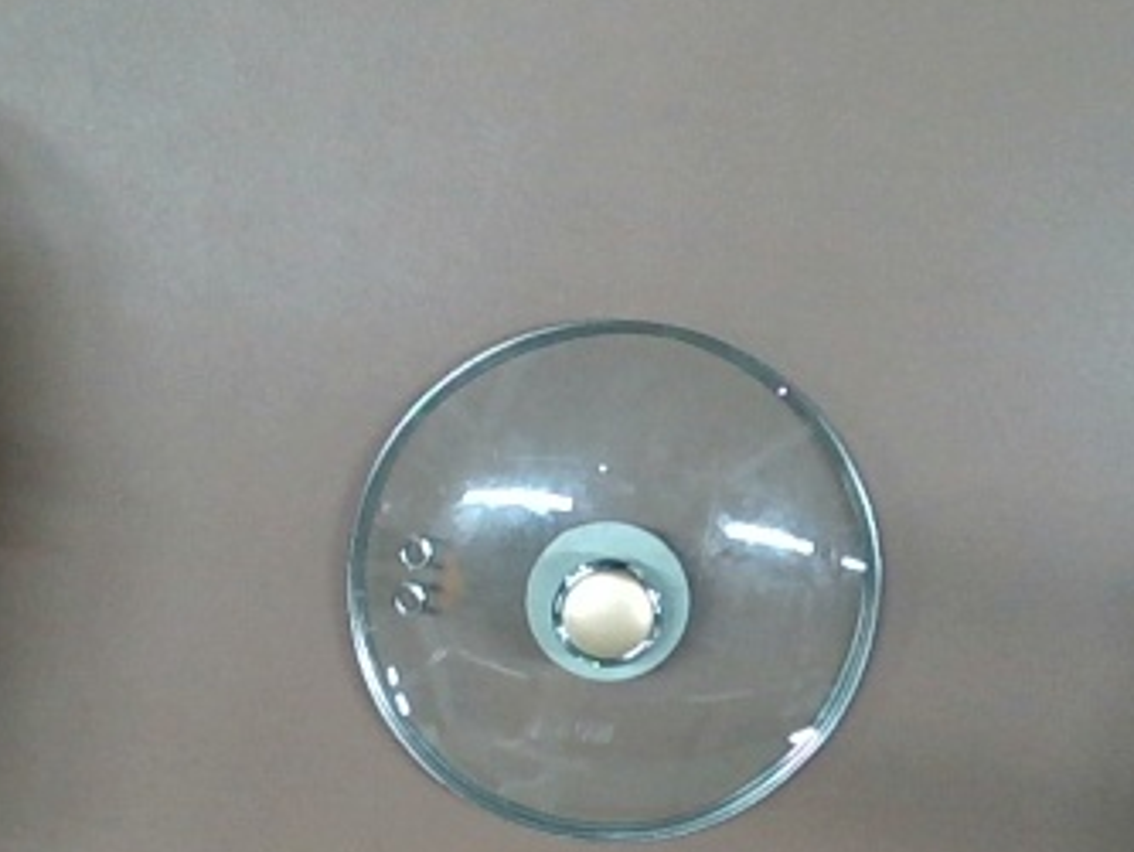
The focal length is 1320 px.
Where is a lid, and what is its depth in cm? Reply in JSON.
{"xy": [740, 683], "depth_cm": 61.0}
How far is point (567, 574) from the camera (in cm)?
56.1
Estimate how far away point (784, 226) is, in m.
0.575
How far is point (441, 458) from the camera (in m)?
0.599
